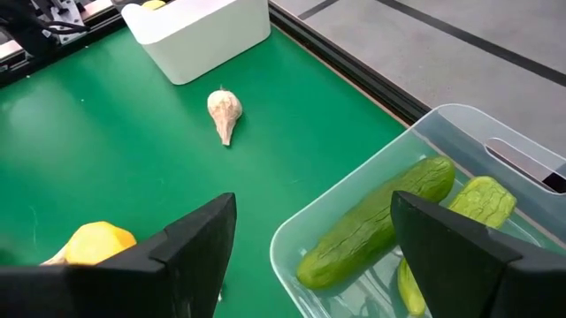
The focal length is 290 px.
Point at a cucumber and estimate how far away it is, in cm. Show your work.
Location: (358, 238)
Opposite edges: (304, 285), (450, 160)
Size in pixels = √((450 − 304)² + (285 − 160)²) = 192 px
Physical size ≈ 16.0 cm
Distance from the camera = focal length × physical size / size in pixels = 290 × 16.0 / 192 = 24.2 cm
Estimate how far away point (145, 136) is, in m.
0.393
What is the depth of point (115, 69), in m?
0.498
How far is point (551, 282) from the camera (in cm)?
4.8
